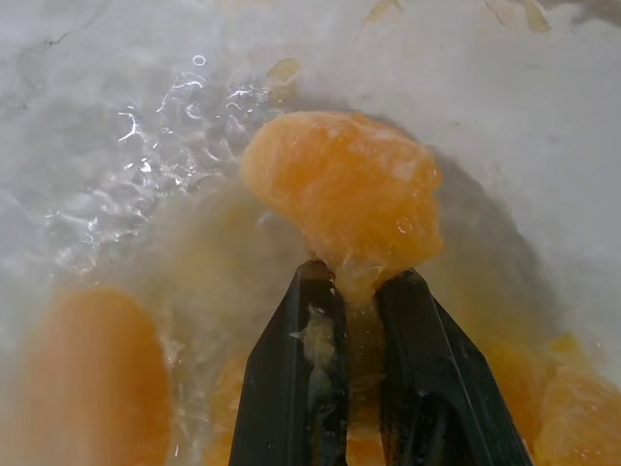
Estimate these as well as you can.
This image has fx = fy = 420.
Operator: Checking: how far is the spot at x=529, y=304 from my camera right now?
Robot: Roughly 10.4 cm
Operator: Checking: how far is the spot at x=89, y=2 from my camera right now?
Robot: Roughly 13.0 cm
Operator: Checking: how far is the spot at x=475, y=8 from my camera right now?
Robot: Roughly 11.6 cm
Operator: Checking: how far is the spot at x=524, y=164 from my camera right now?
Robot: Roughly 10.6 cm
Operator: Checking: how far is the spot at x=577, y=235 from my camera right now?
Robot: Roughly 10.2 cm
